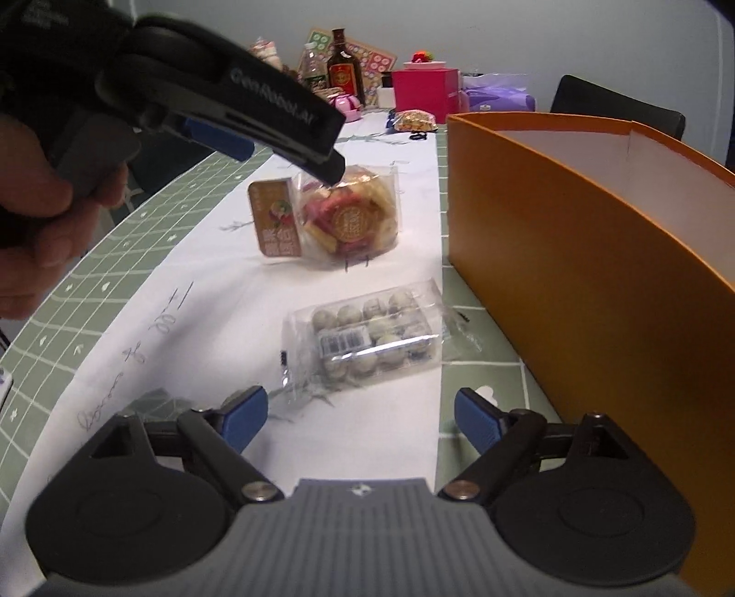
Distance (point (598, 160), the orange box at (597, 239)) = 0.214 m
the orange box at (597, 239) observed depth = 0.106 m
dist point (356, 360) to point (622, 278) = 0.138 m
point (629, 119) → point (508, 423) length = 0.699 m
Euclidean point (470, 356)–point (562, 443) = 0.118 m
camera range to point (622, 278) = 0.098 m
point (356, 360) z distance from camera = 0.189 m
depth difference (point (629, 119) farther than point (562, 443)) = 0.350 m
